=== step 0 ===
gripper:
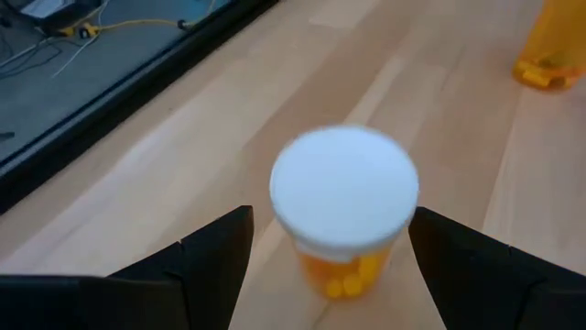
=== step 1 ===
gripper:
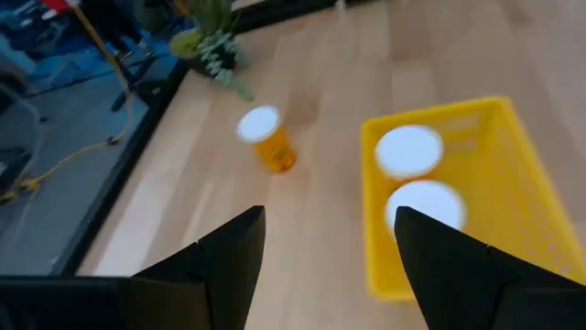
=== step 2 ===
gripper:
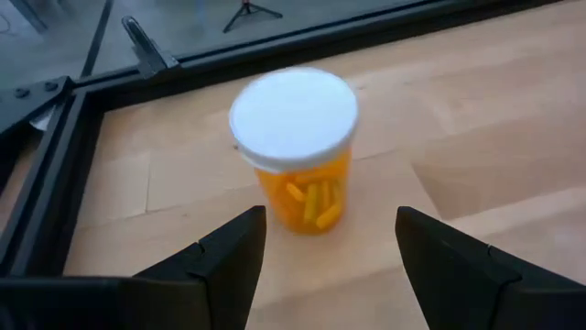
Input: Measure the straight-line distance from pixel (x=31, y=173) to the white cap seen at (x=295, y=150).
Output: approx. 17.1 centimeters
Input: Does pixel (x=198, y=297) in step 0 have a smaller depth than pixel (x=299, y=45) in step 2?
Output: yes
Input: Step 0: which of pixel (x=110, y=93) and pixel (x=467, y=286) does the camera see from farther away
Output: pixel (x=110, y=93)
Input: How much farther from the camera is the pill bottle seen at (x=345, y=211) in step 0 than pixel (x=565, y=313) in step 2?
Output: 4.7 centimeters
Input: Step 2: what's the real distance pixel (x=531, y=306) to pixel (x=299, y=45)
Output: approx. 21.5 centimeters
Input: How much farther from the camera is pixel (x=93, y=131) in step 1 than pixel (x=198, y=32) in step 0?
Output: 230.3 centimeters
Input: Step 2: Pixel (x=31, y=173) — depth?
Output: approx. 17.4 centimeters
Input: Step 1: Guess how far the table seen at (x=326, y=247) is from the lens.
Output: approx. 27.4 centimeters
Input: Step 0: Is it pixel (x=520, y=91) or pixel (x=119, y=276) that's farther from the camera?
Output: pixel (x=520, y=91)
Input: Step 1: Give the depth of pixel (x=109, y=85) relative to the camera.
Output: approx. 308.8 centimeters
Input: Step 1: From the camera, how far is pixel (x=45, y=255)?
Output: approx. 178.8 centimeters
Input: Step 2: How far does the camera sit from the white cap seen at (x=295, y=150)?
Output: approx. 10.7 centimeters
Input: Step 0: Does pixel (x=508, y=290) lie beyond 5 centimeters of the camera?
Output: yes
